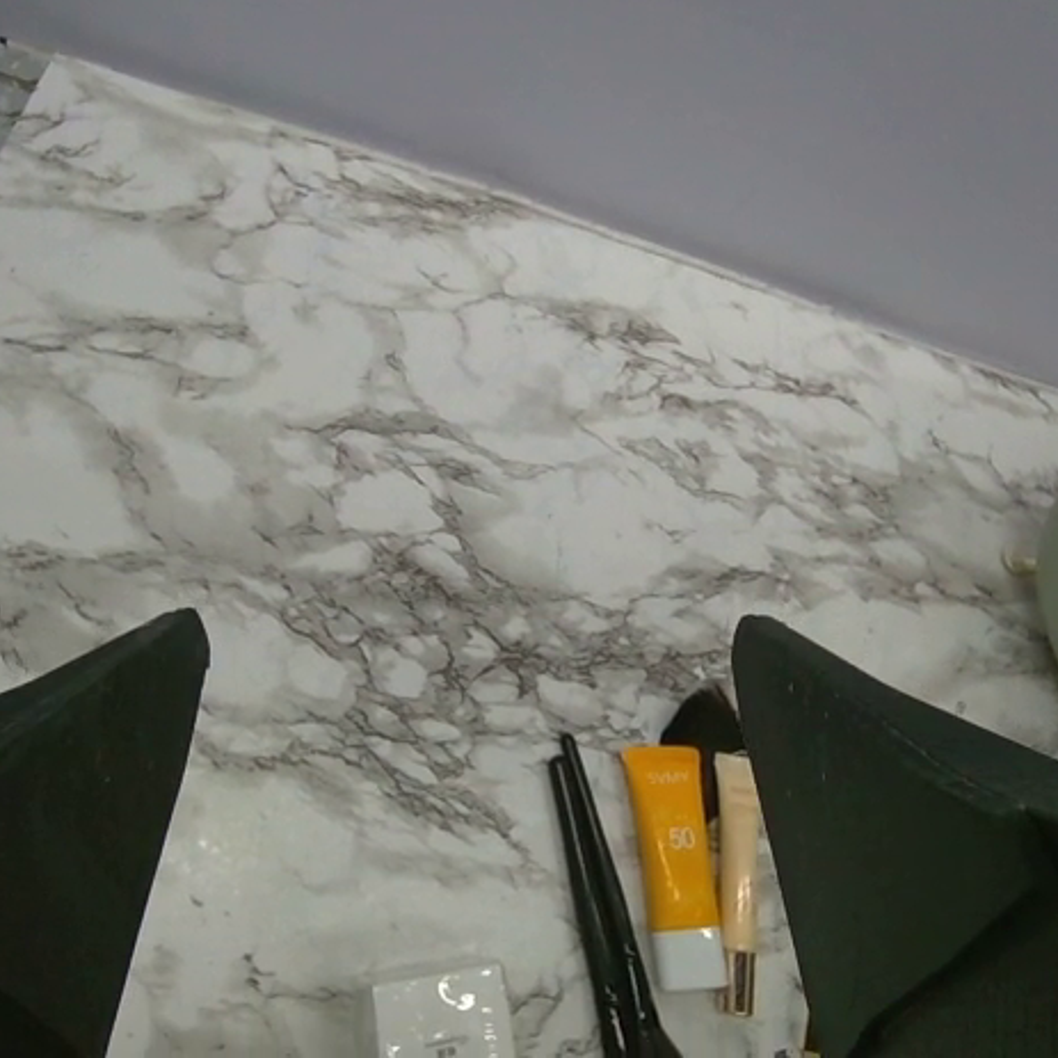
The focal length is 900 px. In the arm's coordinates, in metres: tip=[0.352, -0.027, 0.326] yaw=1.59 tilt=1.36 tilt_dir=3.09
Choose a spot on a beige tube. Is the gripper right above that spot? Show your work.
Beige tube: at (746, 858)
Spot straight below the gripper: (285, 855)
Gap right in the image ≈ 0.231 m
Gap up in the image ≈ 0.004 m
Image right, in the arm's axes = (cos(yaw), sin(yaw)) = (cos(1.59), sin(1.59)) = (-0.019, 1.000)
Image up, in the arm's axes = (-sin(yaw), cos(yaw)) = (-1.000, -0.019)
Move = gap right × image right + gap up × image up = 0.231 × (-0.019, 1.000) + 0.004 × (-1.000, -0.019) = (-0.008, 0.231) m
New position = tip + move = (0.352, -0.027) + (-0.008, 0.231) = (0.344, 0.204) m
Length of the move = √((-0.008)² + 0.231²) = 0.231 m
Lined up (within 0.02 m)? 0.231 ≥ 0.02, so no
